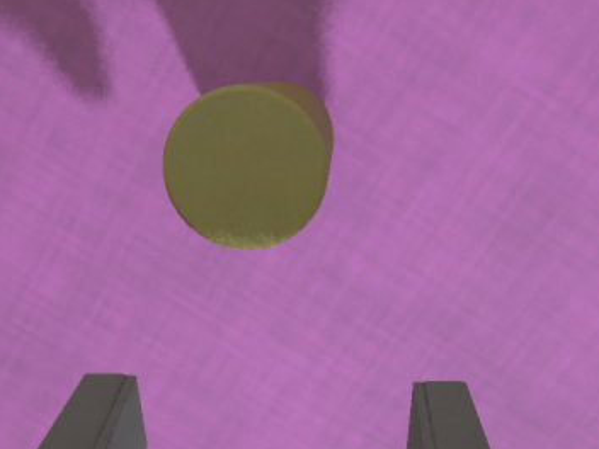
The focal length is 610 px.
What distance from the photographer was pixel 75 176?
0.196m

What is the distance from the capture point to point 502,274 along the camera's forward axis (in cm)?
19.4

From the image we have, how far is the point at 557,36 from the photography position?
0.175 metres

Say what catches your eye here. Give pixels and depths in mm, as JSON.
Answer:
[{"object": "cylinder", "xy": [249, 164], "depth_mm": 122}]

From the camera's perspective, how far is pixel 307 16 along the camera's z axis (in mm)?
179

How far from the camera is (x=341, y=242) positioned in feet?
0.640

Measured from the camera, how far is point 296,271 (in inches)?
7.82

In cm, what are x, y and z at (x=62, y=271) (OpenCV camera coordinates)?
(-7.8, 1.5, 20.5)

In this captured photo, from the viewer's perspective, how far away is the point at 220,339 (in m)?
0.206

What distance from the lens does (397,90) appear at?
0.183m
